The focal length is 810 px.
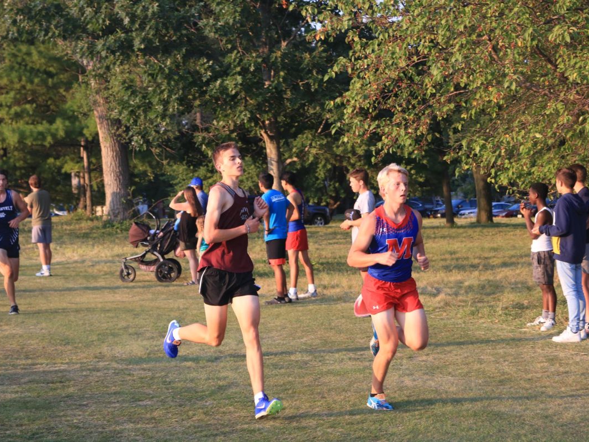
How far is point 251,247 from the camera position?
24.6 metres

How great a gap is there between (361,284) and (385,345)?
26.5 feet

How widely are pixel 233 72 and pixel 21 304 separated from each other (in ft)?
22.9

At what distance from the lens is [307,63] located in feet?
57.5

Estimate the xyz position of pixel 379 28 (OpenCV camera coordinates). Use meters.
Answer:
(1.32, -2.99, 12.54)

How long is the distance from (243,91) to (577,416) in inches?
498

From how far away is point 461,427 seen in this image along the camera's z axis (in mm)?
5713

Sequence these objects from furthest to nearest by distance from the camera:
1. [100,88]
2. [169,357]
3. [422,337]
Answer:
1. [100,88]
2. [169,357]
3. [422,337]

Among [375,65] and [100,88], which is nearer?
[375,65]

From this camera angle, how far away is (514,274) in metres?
16.1

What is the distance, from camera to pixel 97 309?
1220 centimetres

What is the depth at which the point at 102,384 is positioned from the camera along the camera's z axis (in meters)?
7.25

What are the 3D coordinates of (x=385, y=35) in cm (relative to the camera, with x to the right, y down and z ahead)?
(139, -283, 1227)

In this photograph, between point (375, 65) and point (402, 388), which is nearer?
point (402, 388)

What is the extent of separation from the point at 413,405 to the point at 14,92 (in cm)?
3404

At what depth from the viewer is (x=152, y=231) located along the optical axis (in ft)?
53.0

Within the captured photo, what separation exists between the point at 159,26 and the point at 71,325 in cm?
856

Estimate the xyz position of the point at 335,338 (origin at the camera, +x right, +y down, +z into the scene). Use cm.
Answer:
(48, 138, 944)

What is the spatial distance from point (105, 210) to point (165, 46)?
18624mm

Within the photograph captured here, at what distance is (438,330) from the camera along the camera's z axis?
9.91 meters

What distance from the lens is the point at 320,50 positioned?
17771 millimetres

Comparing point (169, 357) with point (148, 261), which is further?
point (148, 261)

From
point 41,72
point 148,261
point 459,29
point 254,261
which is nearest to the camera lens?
point 459,29
